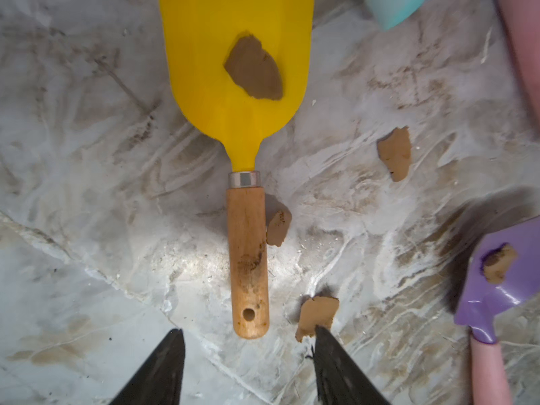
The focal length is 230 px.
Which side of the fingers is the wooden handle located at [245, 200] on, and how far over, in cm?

0.2 centimetres to the left

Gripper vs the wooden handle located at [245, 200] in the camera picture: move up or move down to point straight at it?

up

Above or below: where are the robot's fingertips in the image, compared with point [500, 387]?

above

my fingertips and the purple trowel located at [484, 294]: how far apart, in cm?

18.4 centimetres

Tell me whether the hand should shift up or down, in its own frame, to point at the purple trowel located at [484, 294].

down

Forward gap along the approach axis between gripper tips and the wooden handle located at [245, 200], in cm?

4.7 centimetres

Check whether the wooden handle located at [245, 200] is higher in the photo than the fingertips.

yes

